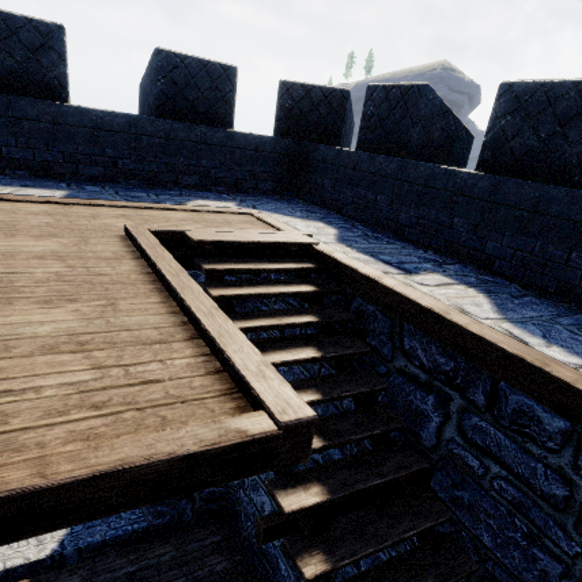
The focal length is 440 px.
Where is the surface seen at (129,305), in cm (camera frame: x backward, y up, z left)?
(-272, -10, 99)

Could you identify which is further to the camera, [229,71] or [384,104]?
[229,71]

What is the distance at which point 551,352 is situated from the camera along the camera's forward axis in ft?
9.61

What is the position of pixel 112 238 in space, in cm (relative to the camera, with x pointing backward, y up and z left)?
(-410, 46, 163)

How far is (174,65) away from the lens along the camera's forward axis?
7.26m

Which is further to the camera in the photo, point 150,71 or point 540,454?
point 150,71

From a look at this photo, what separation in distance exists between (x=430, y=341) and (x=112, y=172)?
5.66m

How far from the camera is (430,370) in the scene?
3808 mm

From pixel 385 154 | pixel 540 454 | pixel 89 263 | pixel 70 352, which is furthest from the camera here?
pixel 385 154

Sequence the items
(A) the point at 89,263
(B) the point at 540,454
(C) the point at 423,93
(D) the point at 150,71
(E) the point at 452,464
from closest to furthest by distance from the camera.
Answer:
(B) the point at 540,454, (A) the point at 89,263, (E) the point at 452,464, (C) the point at 423,93, (D) the point at 150,71

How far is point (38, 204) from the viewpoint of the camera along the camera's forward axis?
497cm

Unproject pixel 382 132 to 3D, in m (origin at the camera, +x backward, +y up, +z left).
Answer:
(-6.85, 2.38, -1.41)

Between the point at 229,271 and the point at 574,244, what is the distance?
10.8ft

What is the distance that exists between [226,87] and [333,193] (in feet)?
8.32

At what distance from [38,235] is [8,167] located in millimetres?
3399

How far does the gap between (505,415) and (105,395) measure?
2.80 m

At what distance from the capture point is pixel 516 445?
3.09 metres

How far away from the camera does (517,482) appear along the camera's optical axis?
308cm

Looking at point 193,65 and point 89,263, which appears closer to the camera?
point 89,263

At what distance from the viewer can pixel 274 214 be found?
6.60 meters

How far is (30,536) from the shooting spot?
1295mm

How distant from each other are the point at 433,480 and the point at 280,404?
2.75 metres

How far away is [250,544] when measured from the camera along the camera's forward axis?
7.66 m
